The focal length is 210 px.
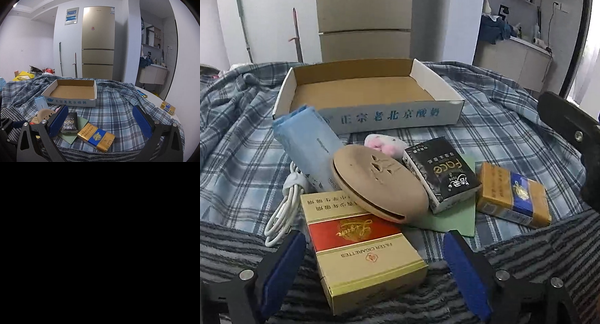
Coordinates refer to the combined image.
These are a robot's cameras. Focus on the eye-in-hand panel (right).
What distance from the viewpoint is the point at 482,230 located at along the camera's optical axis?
17.2 cm

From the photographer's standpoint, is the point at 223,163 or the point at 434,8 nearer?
the point at 223,163

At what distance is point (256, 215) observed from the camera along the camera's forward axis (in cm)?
15.4

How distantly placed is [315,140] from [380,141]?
67mm

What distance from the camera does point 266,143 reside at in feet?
0.743

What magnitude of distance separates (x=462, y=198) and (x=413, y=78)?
296 mm

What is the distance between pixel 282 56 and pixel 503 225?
182.6cm

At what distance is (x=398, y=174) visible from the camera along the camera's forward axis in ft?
0.523

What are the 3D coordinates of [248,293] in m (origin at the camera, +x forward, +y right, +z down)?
(0.048, -0.053, 0.047)

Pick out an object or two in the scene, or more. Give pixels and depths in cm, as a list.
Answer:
- green sheet (449, 222): 17.0 cm
- pink plush (384, 144): 20.1 cm
- red-gold carton (360, 249): 10.7 cm
- blue tissue pack (306, 141): 15.1 cm
- gold-blue carton (511, 200): 17.3 cm
- grey striped towel (205, 259): 7.7 cm

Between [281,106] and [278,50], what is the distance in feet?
5.252

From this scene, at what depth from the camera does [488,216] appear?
18.3 centimetres

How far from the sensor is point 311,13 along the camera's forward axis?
3.862 feet

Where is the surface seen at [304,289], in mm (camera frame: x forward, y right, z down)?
(90, -51, 71)

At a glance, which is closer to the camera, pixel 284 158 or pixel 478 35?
pixel 284 158

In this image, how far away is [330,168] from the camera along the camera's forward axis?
16.0 cm

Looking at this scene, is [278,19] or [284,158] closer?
[284,158]

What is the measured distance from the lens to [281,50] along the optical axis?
1.310m
